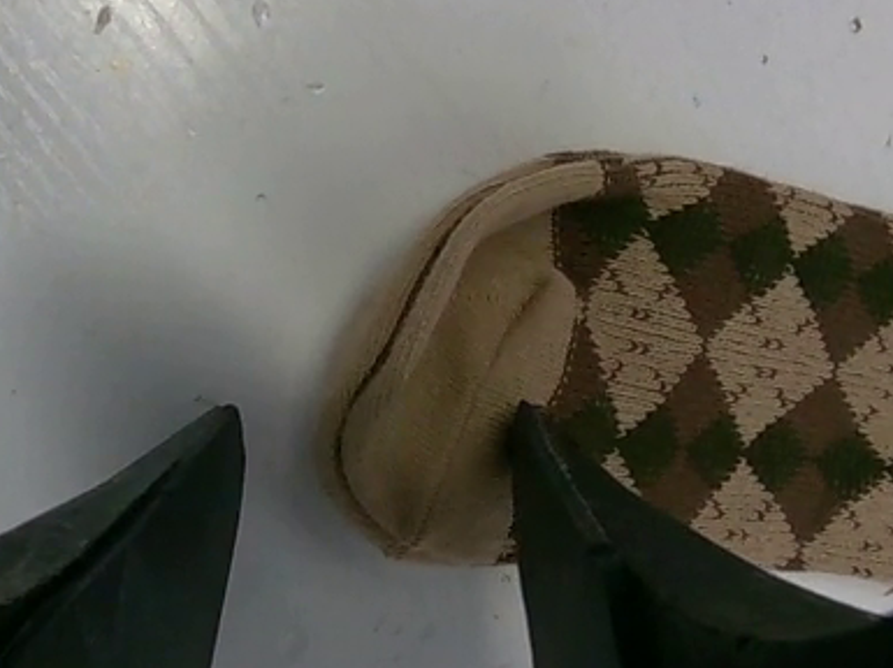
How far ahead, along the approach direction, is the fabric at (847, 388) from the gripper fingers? About 25 millimeters, forward only.
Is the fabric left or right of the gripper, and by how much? That's 93 millimeters to the right.
